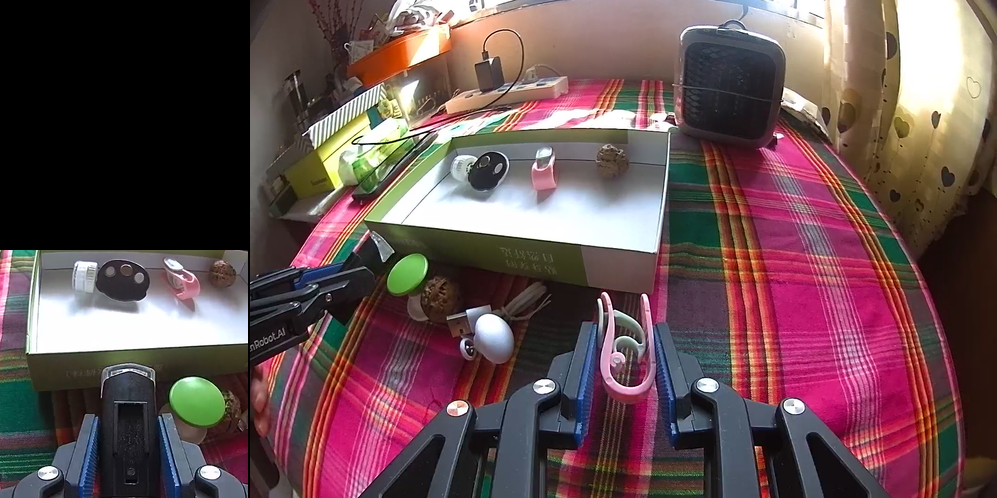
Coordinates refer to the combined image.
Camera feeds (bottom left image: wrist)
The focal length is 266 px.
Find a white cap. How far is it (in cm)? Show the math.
Location: (85, 276)
Opposite edges: (82, 292), (86, 261)
Size in the image = sqrt((86 - 82)^2 + (292 - 261)^2) = 31 px
Real size ≈ 2.7 cm
Distance = focal length * real size / size in the image = 266 * 2.7 / 31 = 23.2 cm
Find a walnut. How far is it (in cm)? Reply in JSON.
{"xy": [223, 274], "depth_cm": 25.9}
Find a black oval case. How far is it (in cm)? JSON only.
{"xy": [124, 279], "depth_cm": 22.9}
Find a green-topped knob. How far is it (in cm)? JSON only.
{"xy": [197, 402], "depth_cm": 14.2}
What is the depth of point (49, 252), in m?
0.238
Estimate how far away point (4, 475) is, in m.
0.127
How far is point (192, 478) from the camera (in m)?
0.077
